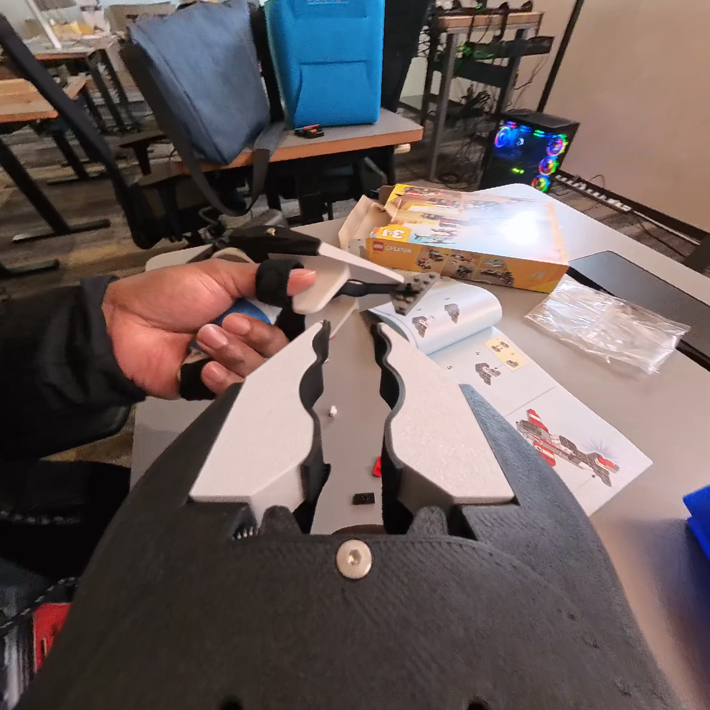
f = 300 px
Find out if the small dark grey plate assembly at pixel (416, 293) is farther than 10 cm from the camera
Answer:
yes
Estimate how far from the lens the point at (274, 86) is. Measure in cm. Just the number.
Answer:
92.7
distance camera the point at (629, 50)
Measure in cm. Just the number.
Answer:
189.4
Relative to the camera, is the point at (54, 275) nearer than the point at (18, 511)?
Answer:
no
For this image, is the point at (687, 603) less than 8 cm away from the camera?
Answer:
no
Give me the depth of the point at (159, 329). Measure in cm. Just the number.
Answer:
18.7
what is distance of the point at (535, 247) to the camera
Measure in cm. Just the number.
Answer:
40.1
